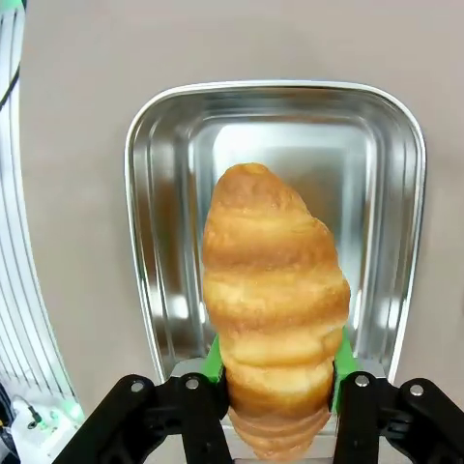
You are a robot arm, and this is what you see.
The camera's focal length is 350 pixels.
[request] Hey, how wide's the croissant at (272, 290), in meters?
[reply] 0.046
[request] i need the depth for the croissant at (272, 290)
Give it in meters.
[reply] 0.100
